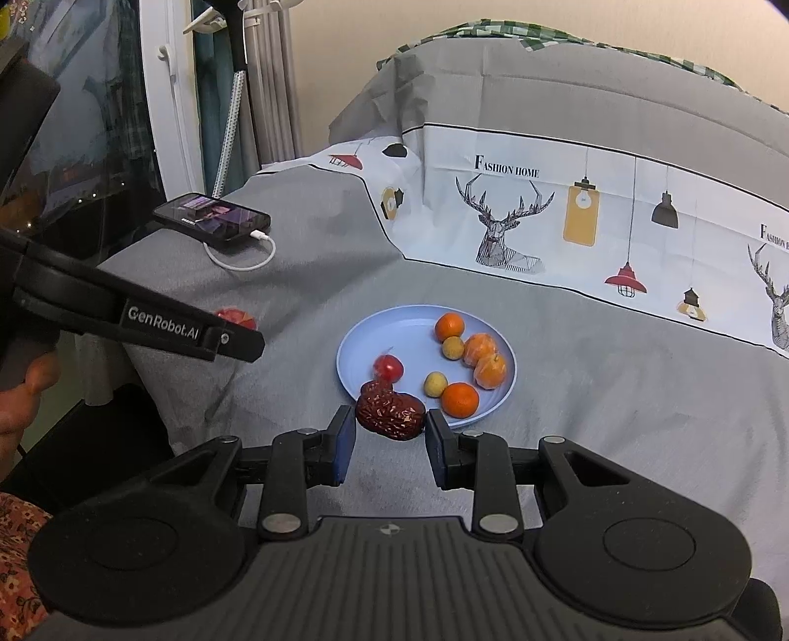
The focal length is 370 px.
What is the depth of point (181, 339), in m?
0.120
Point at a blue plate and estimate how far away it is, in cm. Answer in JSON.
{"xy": [401, 332], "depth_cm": 46.1}
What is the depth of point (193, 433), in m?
0.309
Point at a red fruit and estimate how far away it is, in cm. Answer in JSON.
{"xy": [387, 368], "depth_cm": 38.8}
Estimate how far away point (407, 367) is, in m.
0.417
